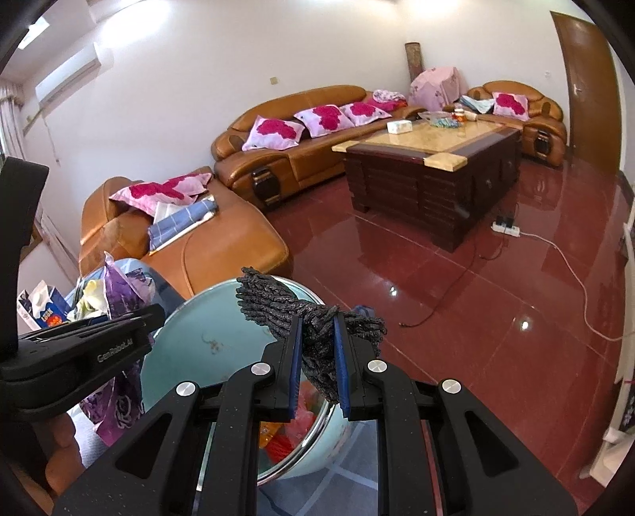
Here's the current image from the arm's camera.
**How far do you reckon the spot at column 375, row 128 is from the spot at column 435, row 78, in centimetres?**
It comes to 182.0 cm.

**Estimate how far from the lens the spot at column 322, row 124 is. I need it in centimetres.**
204.5 cm, roughly.

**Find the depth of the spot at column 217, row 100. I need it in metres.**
Around 2.036 m.

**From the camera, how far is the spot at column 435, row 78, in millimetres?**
It's roughly 2441 mm from the lens.

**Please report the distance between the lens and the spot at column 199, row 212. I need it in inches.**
That's 41.0 in.

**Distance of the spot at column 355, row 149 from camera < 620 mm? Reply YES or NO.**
NO

